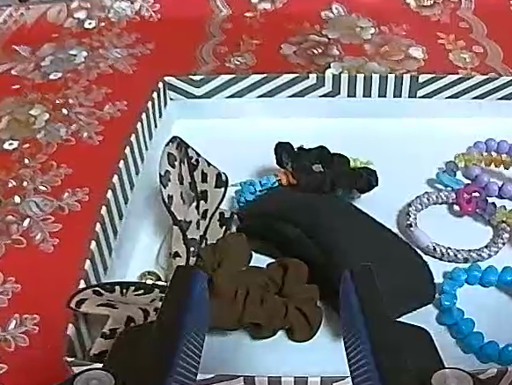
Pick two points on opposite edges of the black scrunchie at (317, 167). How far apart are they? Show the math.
Real span ≈ 6.1 cm
Opposite edges: (276, 165), (377, 175)
Span in pixels = √((377 − 276)² + (175 − 165)²) = 101 px
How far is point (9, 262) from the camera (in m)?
0.29
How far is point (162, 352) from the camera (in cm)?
8.7
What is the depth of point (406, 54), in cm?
47.5
